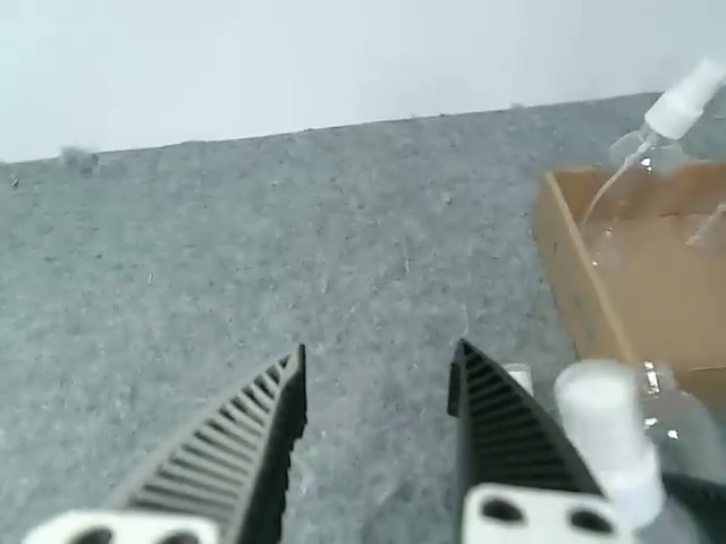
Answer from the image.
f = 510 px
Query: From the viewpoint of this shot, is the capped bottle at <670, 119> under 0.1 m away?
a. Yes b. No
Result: b. No
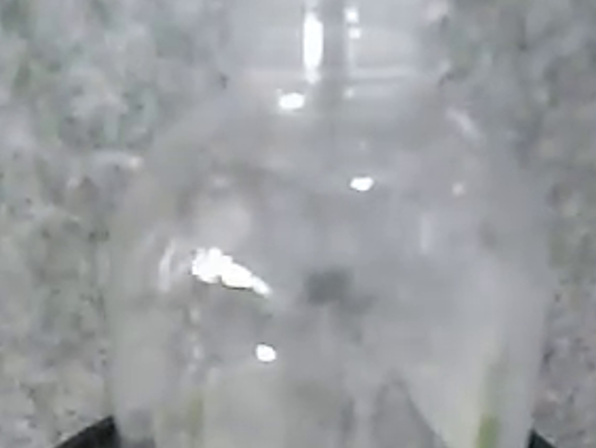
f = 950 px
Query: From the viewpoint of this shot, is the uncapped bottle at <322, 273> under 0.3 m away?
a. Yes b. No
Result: a. Yes
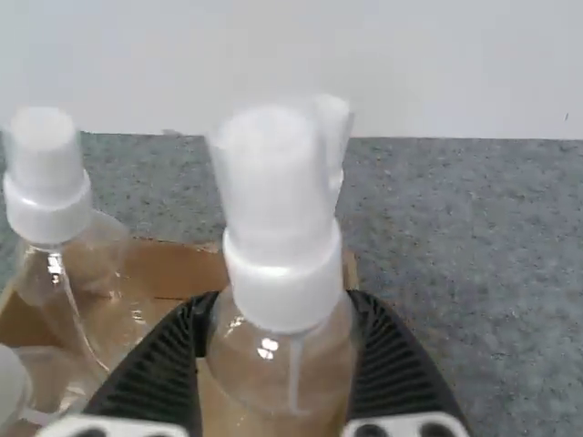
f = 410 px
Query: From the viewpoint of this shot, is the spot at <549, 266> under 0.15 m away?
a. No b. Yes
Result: a. No
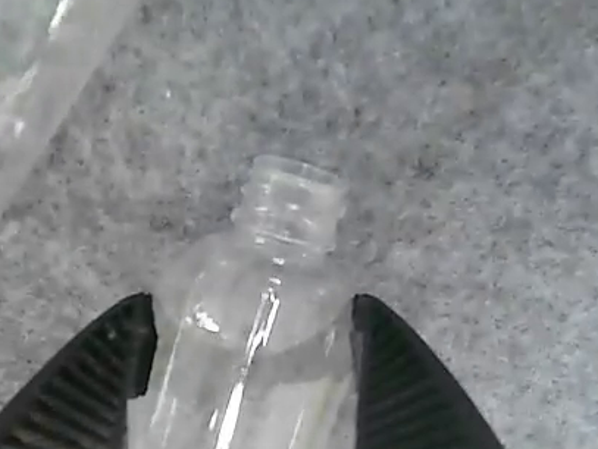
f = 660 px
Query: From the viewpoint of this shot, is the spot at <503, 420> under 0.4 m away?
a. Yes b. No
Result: a. Yes
